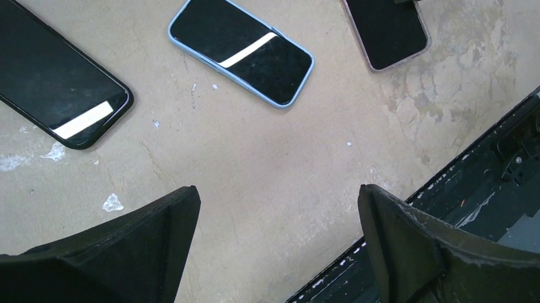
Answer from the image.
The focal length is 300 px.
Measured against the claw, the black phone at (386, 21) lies right.
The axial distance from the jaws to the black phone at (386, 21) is 0.281 m.
